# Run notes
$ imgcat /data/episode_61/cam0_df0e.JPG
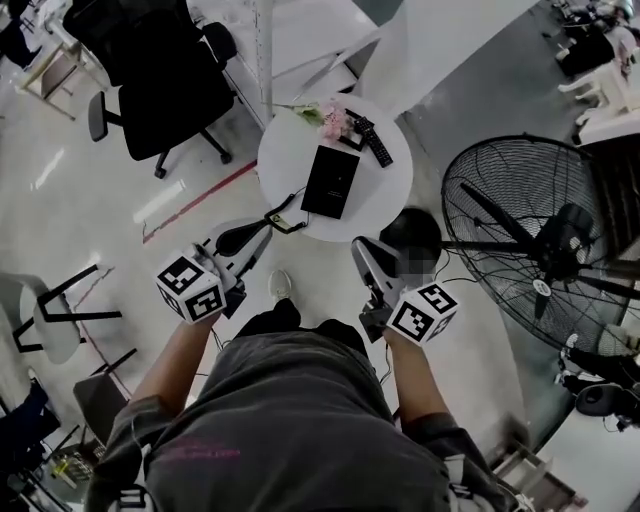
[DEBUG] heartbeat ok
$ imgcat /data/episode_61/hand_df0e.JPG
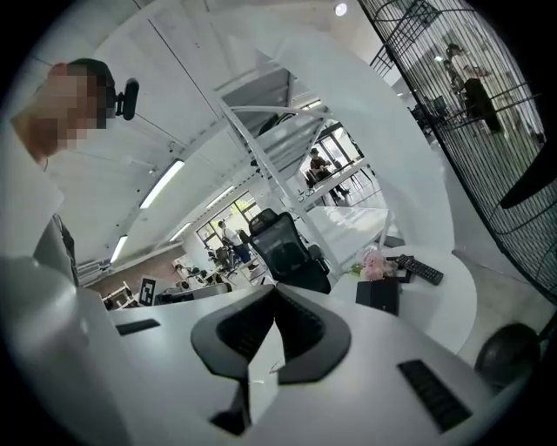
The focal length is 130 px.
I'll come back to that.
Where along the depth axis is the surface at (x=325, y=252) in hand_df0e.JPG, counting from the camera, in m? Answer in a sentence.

It's 0.66 meters away.

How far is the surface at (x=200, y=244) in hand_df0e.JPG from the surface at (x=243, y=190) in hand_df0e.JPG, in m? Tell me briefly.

Approximately 2.46 meters.

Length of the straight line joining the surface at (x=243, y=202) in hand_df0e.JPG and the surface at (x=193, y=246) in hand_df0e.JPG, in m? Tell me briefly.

Estimated: 2.45 meters.

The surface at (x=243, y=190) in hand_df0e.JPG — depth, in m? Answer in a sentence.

I'd say 4.22 meters.

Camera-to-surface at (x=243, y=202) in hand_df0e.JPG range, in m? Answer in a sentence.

The surface at (x=243, y=202) in hand_df0e.JPG sits about 4.26 meters away.

